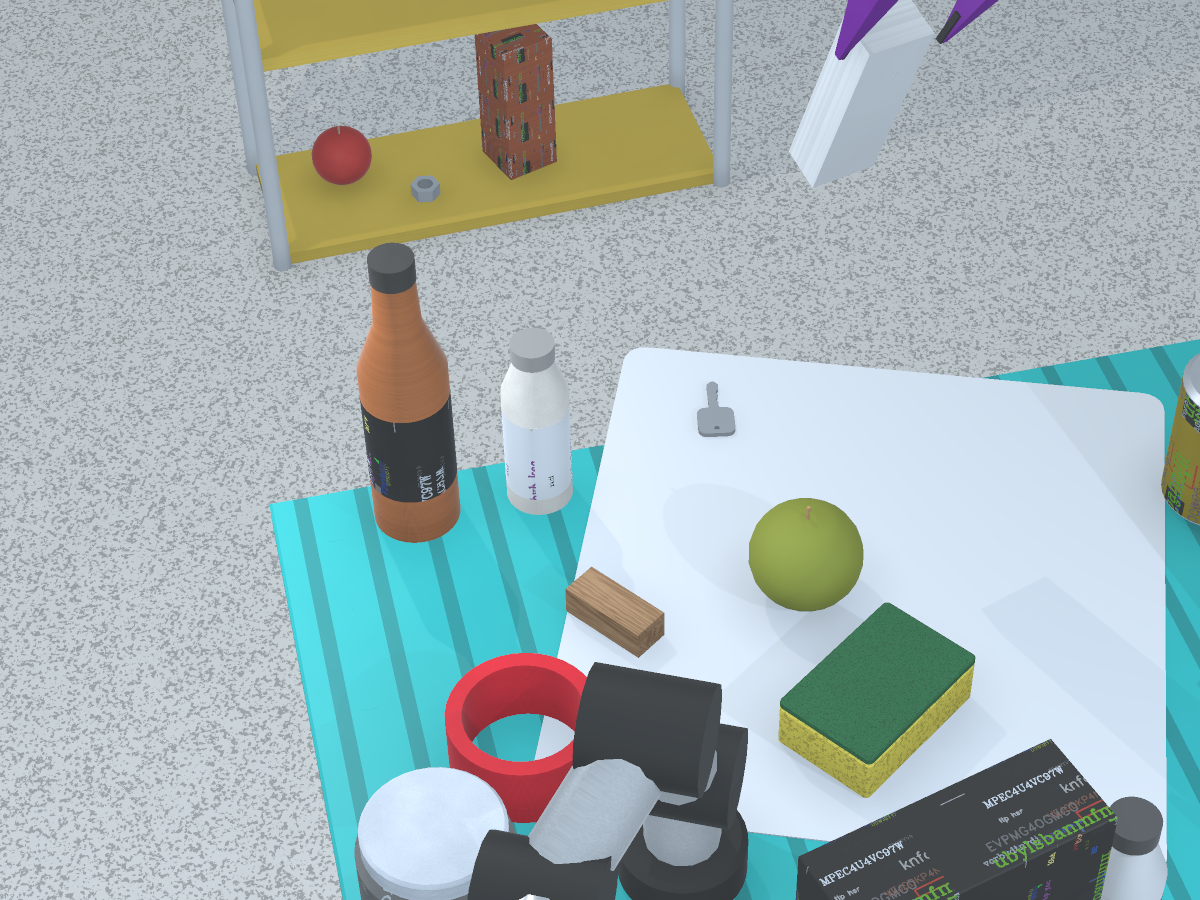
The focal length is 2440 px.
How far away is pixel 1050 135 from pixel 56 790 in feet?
5.079

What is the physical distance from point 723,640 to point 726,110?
1541 millimetres

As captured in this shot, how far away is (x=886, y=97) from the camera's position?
1.497 m

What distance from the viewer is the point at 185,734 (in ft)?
8.253

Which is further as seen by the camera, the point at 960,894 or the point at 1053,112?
the point at 1053,112

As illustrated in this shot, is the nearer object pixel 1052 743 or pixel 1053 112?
pixel 1052 743

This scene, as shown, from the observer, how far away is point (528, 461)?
1.656 metres

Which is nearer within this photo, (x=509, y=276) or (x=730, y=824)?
(x=730, y=824)

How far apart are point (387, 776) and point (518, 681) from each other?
101mm

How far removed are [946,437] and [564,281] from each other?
4.323 ft

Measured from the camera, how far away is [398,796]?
52.53 inches

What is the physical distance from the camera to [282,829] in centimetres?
242.8

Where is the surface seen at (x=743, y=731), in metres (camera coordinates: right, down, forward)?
(0.082, 0.161, 1.395)

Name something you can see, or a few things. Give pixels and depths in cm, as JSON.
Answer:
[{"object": "jar", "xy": [425, 835], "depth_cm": 131.5}, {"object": "block", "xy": [860, 97], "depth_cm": 147.9}]

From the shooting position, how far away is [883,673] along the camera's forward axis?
5.025ft

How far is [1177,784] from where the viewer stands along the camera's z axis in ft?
4.979

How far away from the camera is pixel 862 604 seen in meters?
1.627

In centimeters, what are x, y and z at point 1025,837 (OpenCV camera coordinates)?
(21.7, 19.7, 124.1)
